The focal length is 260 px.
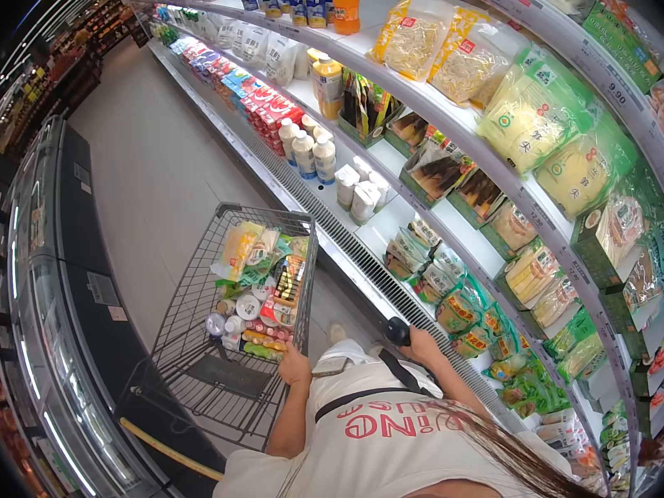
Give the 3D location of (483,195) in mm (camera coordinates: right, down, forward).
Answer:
(404, -146, 588)

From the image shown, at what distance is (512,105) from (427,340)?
0.518m

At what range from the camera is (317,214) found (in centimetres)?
113.6

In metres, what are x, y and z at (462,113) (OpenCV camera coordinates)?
(0.240, -0.253, 0.380)

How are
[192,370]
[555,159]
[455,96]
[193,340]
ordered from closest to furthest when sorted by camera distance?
1. [555,159]
2. [455,96]
3. [192,370]
4. [193,340]

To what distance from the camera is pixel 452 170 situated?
53.9cm

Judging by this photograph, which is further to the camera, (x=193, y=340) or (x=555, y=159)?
(x=193, y=340)

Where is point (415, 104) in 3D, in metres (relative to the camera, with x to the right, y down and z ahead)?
(0.162, -0.288, 0.429)

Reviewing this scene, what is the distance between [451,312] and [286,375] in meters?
0.632

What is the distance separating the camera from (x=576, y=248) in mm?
294

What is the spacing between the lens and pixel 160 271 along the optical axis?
1.540 meters

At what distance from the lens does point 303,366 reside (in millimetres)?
581

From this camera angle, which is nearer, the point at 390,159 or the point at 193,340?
the point at 390,159

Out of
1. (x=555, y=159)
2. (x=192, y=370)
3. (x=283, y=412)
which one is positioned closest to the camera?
(x=555, y=159)

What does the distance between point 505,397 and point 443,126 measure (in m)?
1.119

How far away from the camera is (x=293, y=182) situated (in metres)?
1.156

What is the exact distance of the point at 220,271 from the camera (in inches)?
34.57

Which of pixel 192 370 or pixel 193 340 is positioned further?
pixel 193 340

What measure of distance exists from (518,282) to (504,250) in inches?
3.97

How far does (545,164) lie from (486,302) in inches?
24.03

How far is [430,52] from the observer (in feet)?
1.179

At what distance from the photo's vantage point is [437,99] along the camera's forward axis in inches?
15.44

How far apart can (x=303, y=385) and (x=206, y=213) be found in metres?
1.530
